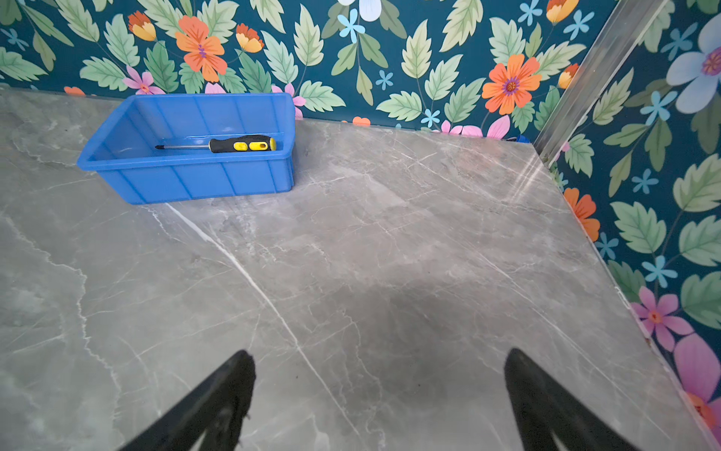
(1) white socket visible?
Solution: No.
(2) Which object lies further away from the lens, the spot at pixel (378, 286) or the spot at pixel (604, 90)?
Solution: spot at pixel (604, 90)
